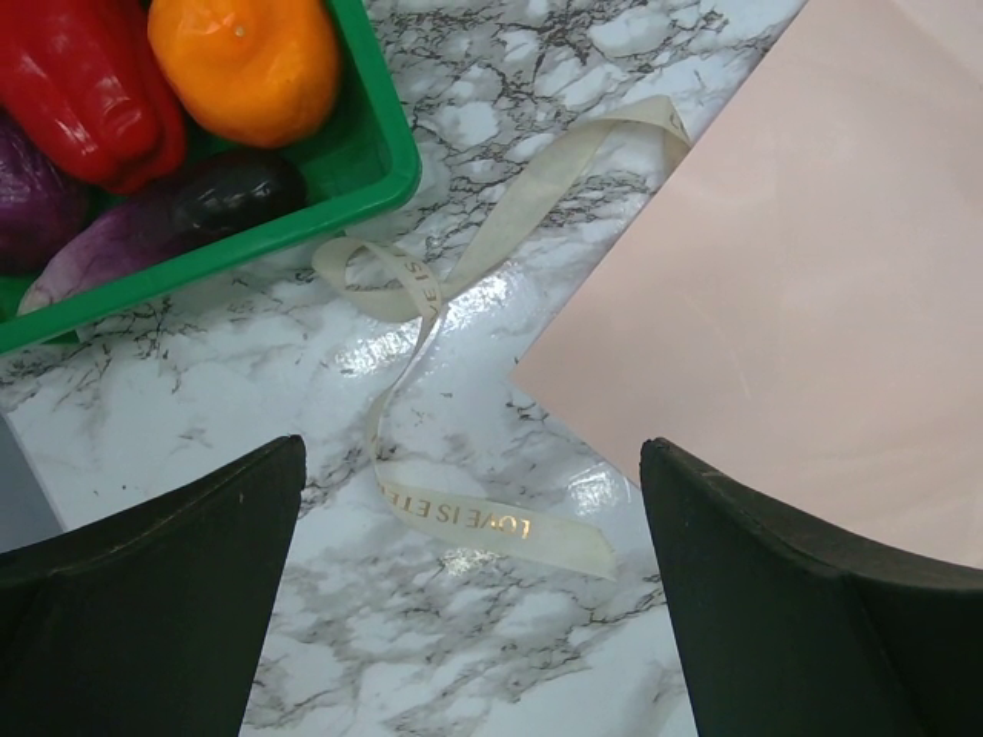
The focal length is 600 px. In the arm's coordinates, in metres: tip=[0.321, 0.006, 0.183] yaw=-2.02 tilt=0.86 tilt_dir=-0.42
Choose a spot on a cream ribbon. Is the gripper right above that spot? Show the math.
Cream ribbon: pixel (455, 518)
Going straight down, the gripper lands at: (492, 406)
Offset right in the image ≈ -0.020 m
Offset up in the image ≈ -0.058 m
Image right, in the arm's axes = (cos(yaw), sin(yaw)) = (cos(-2.02), sin(-2.02)) = (-0.434, -0.901)
Image up, in the arm's axes = (-sin(yaw), cos(yaw)) = (0.901, -0.434)
Move = offset right × image right + offset up × image up = -0.020 × (-0.434, -0.901) + (-0.058) × (0.901, -0.434) = (-0.044, 0.043) m
Goal = tip + move = (0.321, 0.006) + (-0.044, 0.043) = (0.277, 0.049) m
Distance to move = √((-0.044)² + 0.043²) = 0.062 m
Lined up (within 0.02 m)? 0.062 ≥ 0.02, so no
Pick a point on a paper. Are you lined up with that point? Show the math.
Paper: pixel (779, 321)
Going straight down, the gripper lands at: (492, 406)
Offset right in the image ≈ 0.149 m
Offset up in the image ≈ 0.044 m
Image right, in the arm's axes = (cos(yaw), sin(yaw)) = (cos(-2.02), sin(-2.02)) = (-0.434, -0.901)
Image up, in the arm's axes = (-sin(yaw), cos(yaw)) = (0.901, -0.434)
Move = offset right × image right + offset up × image up = 0.149 × (-0.434, -0.901) + 0.044 × (0.901, -0.434) = (-0.025, -0.153) m
Goal = tip + move = (0.321, 0.006) + (-0.025, -0.153) = (0.296, -0.147) m
Distance to move = √((-0.025)² + (-0.153)²) = 0.155 m
Lined up (within 0.02 m)? 0.155 ≥ 0.02, so no
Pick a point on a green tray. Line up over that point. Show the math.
Green tray: pixel (360, 165)
Going straight down, the gripper lands at: (492, 406)
Offset right in the image ≈ -0.067 m
Offset up in the image ≈ 0.123 m
Image right, in the arm's axes = (cos(yaw), sin(yaw)) = (cos(-2.02), sin(-2.02)) = (-0.434, -0.901)
Image up, in the arm's axes = (-sin(yaw), cos(yaw)) = (0.901, -0.434)
Move = offset right × image right + offset up × image up = -0.067 × (-0.434, -0.901) + 0.123 × (0.901, -0.434) = (0.140, 0.007) m
Goal = tip + move = (0.321, 0.006) + (0.140, 0.007) = (0.461, 0.013) m
Distance to move = √(0.140² + 0.007²) = 0.140 m
Lined up before moving (within 0.02 m)? 0.140 ≥ 0.02, so no
